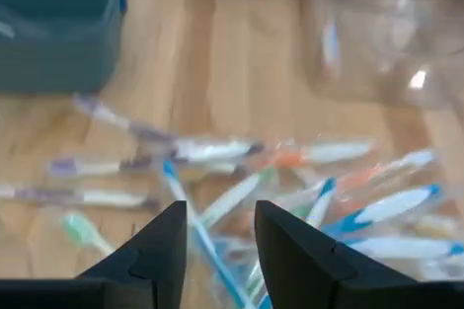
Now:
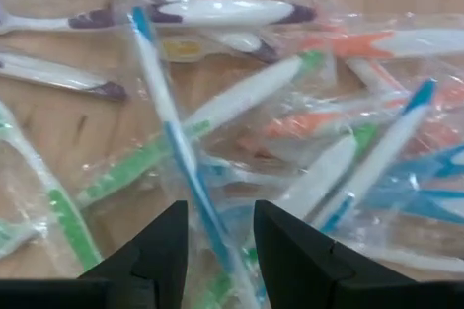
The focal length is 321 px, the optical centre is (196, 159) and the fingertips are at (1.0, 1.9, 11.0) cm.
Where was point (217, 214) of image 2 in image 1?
[229, 270]
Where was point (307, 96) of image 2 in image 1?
[266, 194]
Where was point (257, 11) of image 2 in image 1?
[230, 150]
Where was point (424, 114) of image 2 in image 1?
[331, 196]
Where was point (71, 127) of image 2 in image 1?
[129, 230]
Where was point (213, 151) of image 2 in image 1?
[219, 234]
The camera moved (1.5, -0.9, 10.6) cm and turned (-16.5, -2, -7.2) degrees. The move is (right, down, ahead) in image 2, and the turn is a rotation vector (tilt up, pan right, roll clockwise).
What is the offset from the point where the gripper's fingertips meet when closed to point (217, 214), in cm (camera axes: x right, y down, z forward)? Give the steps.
Match in image 1: (229, 270)
Lens distortion: small
With the camera's turn undone = (229, 270) rotated by (16.5, 2, 7.2) degrees = (230, 178)
Parallax in y = 178 − 214 = -36 px
Pixels from centre = 178 − 159 = 19 px
Depth = (focal length × move down − pixels from centre × move ahead) / parallax = (321 × (-0.9) − 19 × 10.6) / (-36) = (-288.9 − 201.4) / (-36) = -490.3 / (-36) = 13.6 cm
Right of the camera = (x − centre x) × depth / focal length = (217 − 196) × 13.6 / 321 = 0.9 cm
Down from the camera = (y − centre y) × depth / focal length = (214 − 159) × 13.6 / 321 = 2.3 cm
From the fingertips = (right, down, depth) − fingertips = (0.9, 2.3, 13.6) − (1.0, 1.9, 11.0) = (-0.1, 0.4, 2.6) cm
Between the fingers? no
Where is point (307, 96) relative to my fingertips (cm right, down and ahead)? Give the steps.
Match in image 1: (266, 194)
Lens distortion: small
With the camera's turn undone = (266, 194) rotated by (16.5, 2, 7.2) degrees = (279, 110)
Parallax in x = 279 − 307 = -28 px
Pixels from centre = 279 − 196 = 83 px
Depth = (focal length × move right − pixels from centre × move ahead) / parallax = (321 × 1.5 − 83 × 10.6) / (-28) = (481.5 − 879.8) / (-28) = -398.3 / (-28) = 14.2 cm
Right of the camera = (x − centre x) × depth / focal length = (307 − 196) × 14.2 / 321 = 4.9 cm
Down from the camera = (y − centre y) × depth / focal length = (96 − 159) × 14.2 / 321 = -2.8 cm
From the fingertips = (right, down, depth) − fingertips = (4.9, -2.8, 14.2) − (1.0, 1.9, 11.0) = (3.9, -4.7, 3.2) cm
Between the fingers? no
